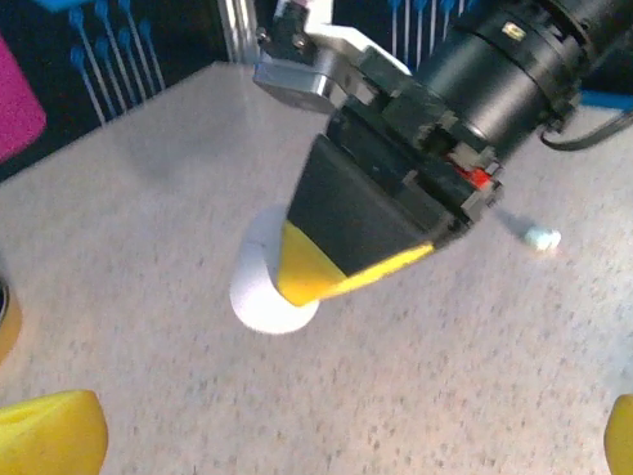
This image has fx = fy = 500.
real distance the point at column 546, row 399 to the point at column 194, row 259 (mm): 277
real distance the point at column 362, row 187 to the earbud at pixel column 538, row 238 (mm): 242
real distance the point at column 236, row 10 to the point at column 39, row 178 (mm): 398
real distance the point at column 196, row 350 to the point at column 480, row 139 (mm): 241
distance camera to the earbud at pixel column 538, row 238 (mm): 376
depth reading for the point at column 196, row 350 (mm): 336
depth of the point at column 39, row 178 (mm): 546
